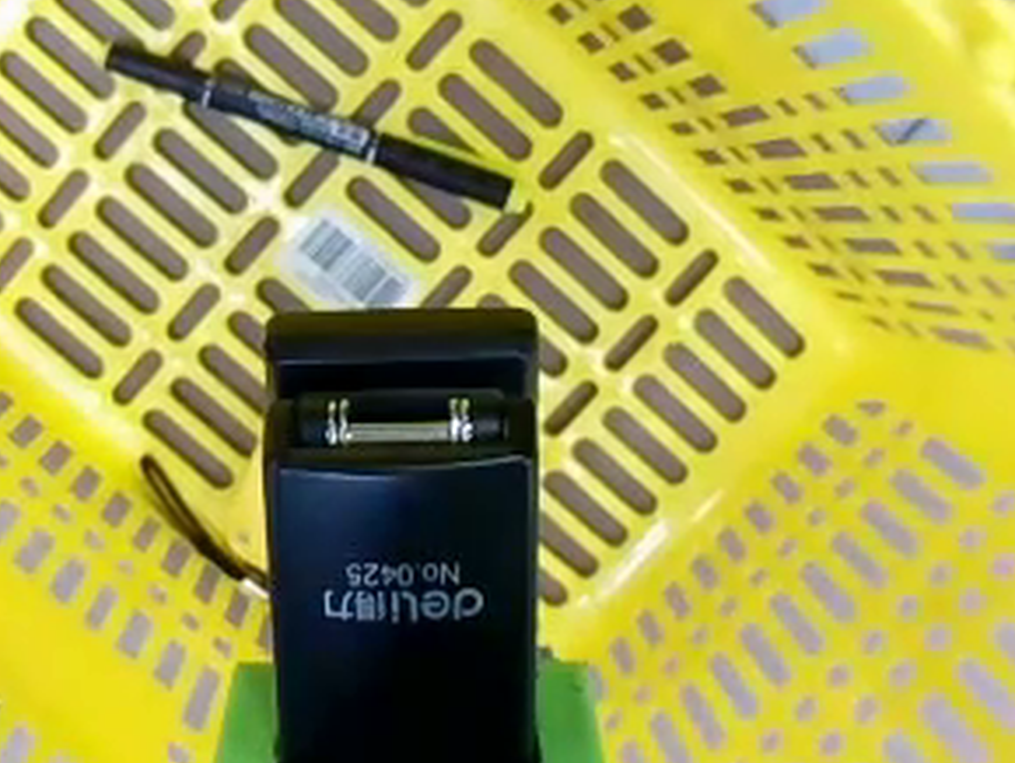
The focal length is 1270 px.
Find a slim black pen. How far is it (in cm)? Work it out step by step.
Location: (428, 166)
Opposite edges: (106, 53), (509, 194)
Apparent size = √((509 − 106)² + (194 − 53)²) = 427 px
True size ≈ 12.6 cm
Distance from the camera = focal length × true size ÷ apparent size = 1270 × 12.6 ÷ 427 = 37.5 cm
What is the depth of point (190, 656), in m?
0.341
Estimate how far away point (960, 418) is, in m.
0.322
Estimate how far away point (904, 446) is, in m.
0.339
